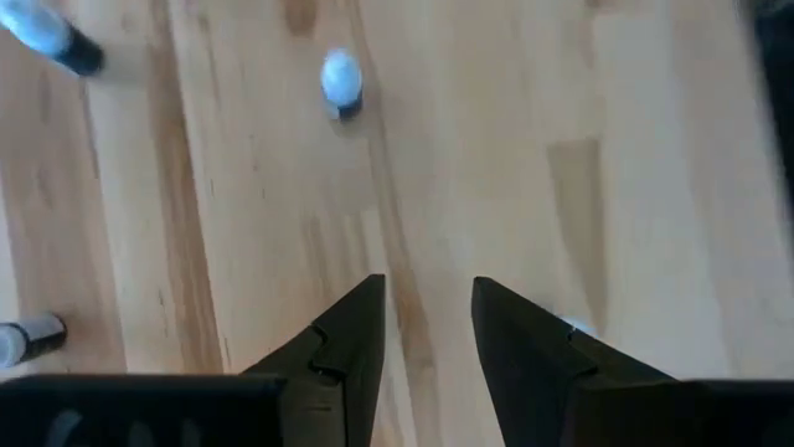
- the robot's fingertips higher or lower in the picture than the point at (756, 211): Lower.
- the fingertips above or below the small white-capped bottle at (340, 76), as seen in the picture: Below.
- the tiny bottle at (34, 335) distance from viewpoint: 177 millimetres.
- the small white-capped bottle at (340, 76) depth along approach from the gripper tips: 91 millimetres.
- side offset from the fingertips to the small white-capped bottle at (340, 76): 37 millimetres to the left.
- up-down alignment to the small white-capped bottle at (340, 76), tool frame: 57 millimetres up.
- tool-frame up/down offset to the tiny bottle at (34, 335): 51 millimetres down.
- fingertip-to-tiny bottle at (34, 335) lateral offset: 174 millimetres to the left.
